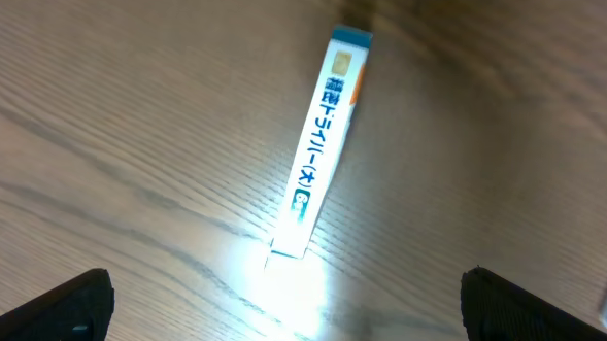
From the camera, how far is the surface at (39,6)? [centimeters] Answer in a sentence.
The scene depth at the surface at (39,6) is 26.3 cm.
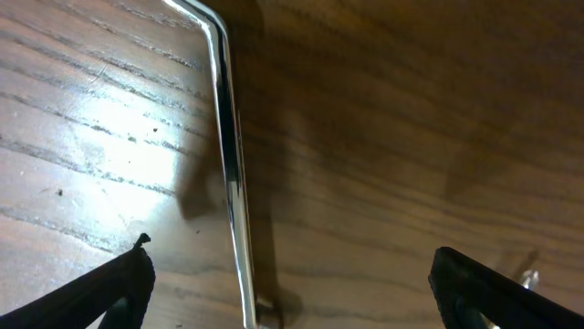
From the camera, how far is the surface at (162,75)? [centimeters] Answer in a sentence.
The scene depth at the surface at (162,75) is 8.9 cm.
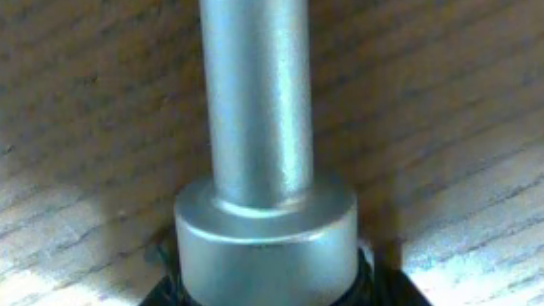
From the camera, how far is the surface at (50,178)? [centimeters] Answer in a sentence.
The scene depth at the surface at (50,178) is 8.9 cm.
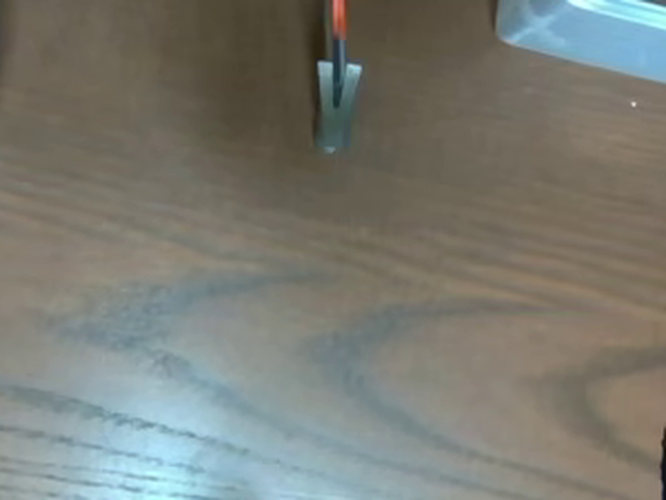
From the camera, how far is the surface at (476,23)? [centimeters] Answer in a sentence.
The scene depth at the surface at (476,23) is 33.3 cm.
